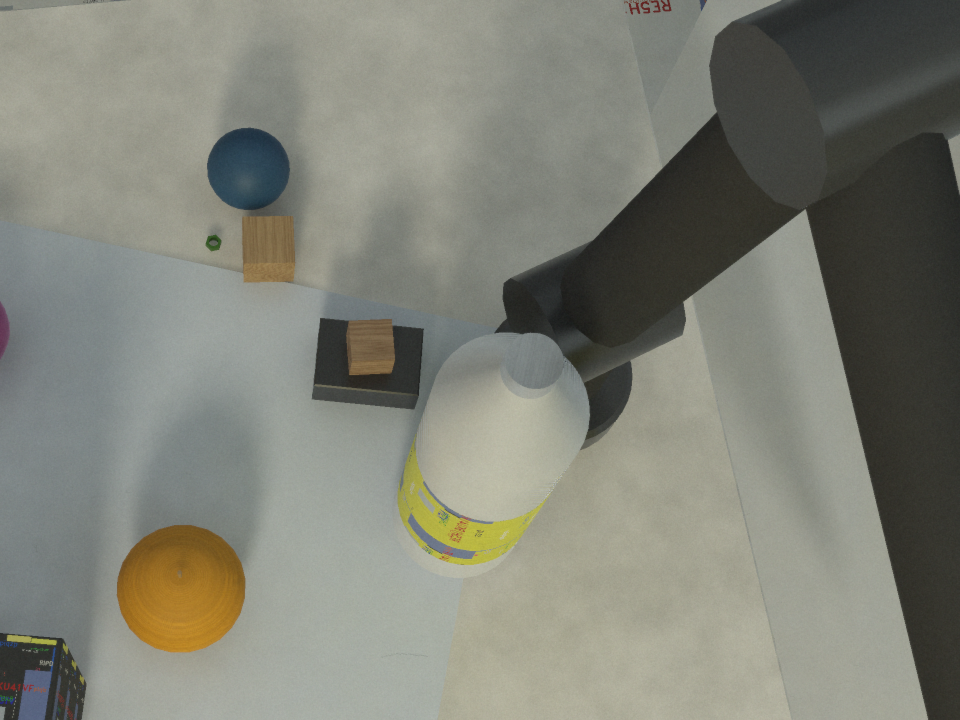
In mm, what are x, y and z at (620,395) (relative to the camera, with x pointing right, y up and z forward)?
(95, -24, 1152)

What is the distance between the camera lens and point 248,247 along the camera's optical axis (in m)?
1.15

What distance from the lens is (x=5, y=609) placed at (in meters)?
1.08

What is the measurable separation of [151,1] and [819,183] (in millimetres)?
727

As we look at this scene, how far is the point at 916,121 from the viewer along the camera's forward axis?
25.51 inches

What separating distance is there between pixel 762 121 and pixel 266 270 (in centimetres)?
55.8

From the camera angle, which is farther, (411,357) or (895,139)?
(411,357)

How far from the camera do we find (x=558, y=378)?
85.5 centimetres

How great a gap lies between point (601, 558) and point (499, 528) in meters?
0.17

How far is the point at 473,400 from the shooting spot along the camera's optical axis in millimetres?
891

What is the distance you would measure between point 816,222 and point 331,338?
0.52 meters

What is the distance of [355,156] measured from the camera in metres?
1.23

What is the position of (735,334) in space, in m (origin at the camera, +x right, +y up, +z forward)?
(0.219, 0.022, 1.464)

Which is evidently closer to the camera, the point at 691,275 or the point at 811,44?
the point at 811,44

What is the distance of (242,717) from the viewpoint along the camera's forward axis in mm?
1083

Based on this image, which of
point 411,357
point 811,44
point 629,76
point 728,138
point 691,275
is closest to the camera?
point 811,44

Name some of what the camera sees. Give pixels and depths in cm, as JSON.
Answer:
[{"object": "block", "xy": [367, 385], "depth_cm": 113.4}]

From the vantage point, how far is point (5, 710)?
90.8cm
